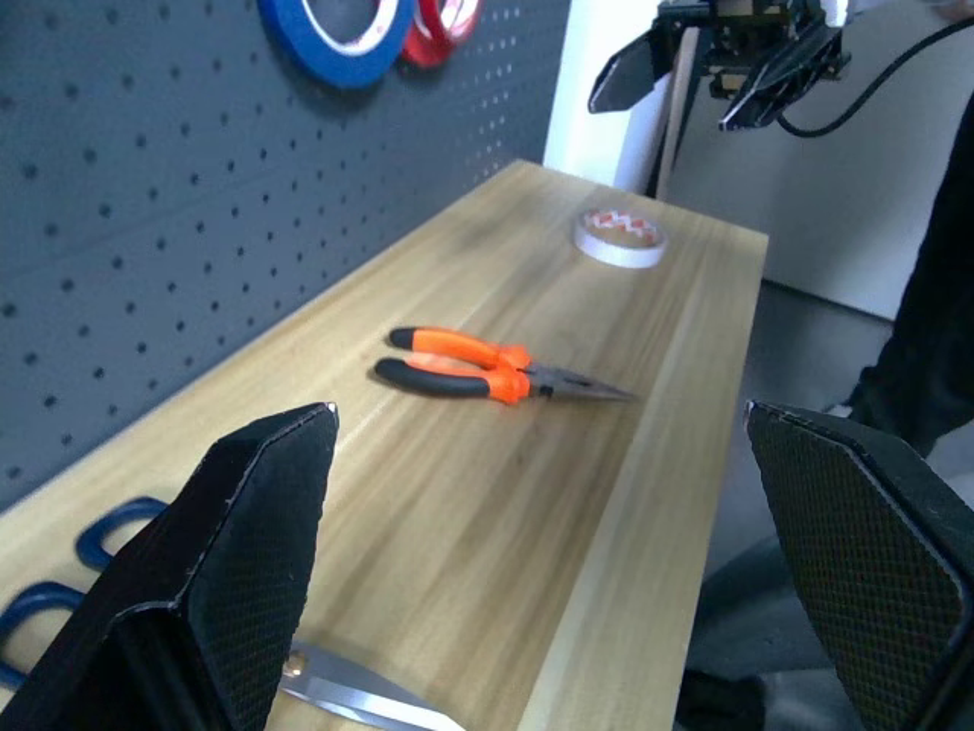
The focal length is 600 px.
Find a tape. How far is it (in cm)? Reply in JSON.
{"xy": [614, 236], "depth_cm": 52.6}
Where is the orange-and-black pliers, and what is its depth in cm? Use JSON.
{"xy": [506, 373], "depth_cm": 35.4}
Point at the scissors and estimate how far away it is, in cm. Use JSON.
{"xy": [323, 678], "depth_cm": 21.6}
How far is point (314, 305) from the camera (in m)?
0.40
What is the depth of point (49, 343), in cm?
25.9
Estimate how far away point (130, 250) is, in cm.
27.5
